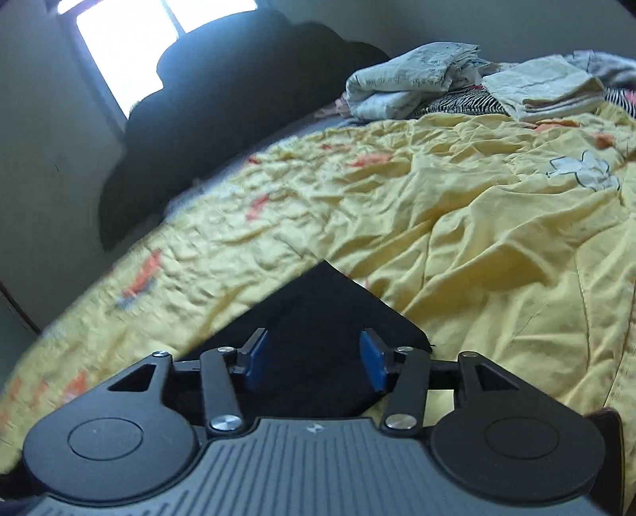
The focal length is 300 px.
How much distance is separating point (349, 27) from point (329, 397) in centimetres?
199.4

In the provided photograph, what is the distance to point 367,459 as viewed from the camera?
4.5 cm

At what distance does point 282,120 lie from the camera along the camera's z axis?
1.399 meters

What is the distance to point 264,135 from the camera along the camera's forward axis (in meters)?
1.391

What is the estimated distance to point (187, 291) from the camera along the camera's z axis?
337mm

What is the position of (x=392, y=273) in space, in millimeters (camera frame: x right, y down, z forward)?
(49, 5, 202)

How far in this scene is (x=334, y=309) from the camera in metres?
0.186

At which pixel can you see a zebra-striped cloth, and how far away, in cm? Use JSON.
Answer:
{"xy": [461, 103], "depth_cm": 51.7}

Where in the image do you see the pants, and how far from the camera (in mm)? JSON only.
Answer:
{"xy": [318, 302], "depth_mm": 197}

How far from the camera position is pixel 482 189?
0.745 feet

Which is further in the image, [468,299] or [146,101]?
[146,101]

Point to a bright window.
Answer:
(131, 52)

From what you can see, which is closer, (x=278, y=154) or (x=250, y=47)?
(x=278, y=154)

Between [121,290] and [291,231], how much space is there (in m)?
0.401

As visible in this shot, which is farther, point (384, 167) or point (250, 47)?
point (250, 47)

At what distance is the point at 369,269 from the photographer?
228 millimetres

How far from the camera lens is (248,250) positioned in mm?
339

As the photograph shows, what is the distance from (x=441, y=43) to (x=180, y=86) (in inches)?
45.90

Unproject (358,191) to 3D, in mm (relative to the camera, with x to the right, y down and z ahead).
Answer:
(42, -87, 329)

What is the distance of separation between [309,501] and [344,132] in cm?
67.9
